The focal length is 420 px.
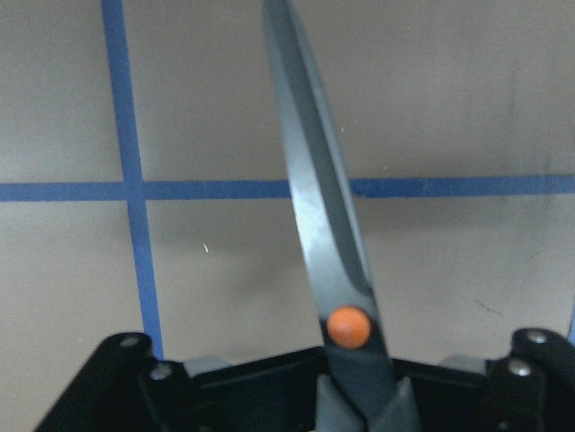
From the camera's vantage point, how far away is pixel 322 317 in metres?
0.123

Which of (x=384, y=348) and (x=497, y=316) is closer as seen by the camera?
(x=384, y=348)

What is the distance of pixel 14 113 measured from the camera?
20.3 centimetres

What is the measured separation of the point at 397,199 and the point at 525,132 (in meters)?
0.068

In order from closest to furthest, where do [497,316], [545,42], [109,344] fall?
[109,344], [545,42], [497,316]

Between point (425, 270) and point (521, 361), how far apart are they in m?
0.117

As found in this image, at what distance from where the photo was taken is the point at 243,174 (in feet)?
0.678

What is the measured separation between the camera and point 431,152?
20.2 centimetres

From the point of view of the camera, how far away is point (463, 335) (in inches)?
8.75

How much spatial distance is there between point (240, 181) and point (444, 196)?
102 mm

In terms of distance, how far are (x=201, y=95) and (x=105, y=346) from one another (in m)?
0.129

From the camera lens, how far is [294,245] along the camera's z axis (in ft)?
0.701

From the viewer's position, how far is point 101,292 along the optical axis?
0.729 ft

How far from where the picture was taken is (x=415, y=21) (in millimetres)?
190

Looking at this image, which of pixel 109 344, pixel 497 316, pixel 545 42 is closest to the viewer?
pixel 109 344

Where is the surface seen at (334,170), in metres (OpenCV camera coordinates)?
(0.013, -0.013, 0.123)

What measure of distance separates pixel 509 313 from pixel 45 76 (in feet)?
0.861

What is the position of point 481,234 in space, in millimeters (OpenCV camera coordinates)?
(96, 10, 210)

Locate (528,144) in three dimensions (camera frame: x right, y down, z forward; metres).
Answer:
(0.115, -0.034, 0.200)

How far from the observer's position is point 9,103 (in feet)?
0.662

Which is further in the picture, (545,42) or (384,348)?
(545,42)

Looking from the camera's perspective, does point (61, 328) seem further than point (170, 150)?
Yes

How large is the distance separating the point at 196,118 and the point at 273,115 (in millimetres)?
38
